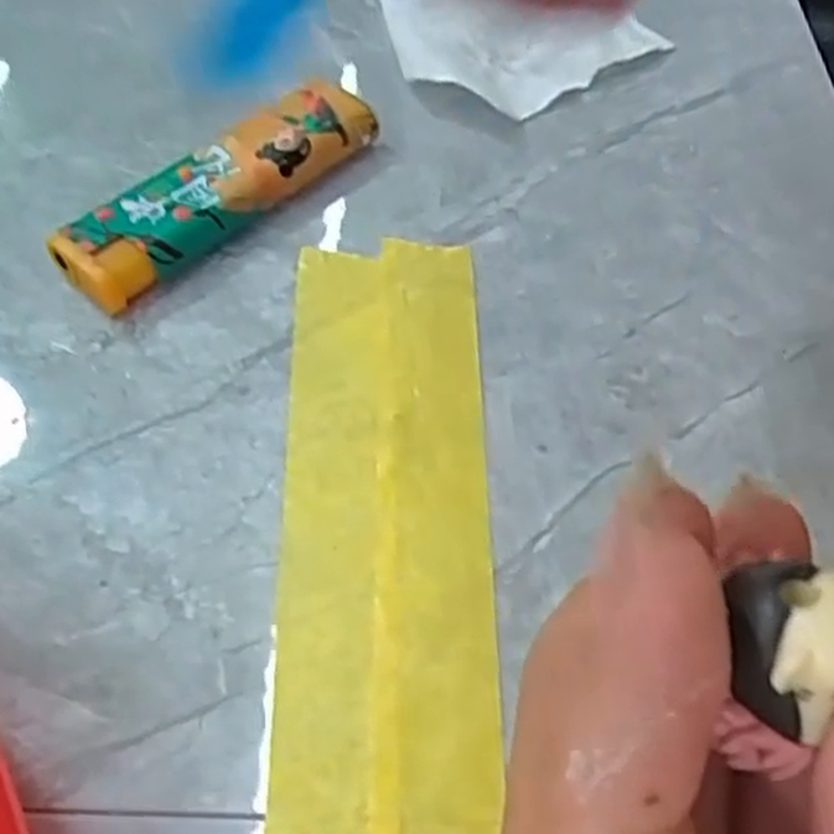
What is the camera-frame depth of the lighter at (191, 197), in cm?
20.9
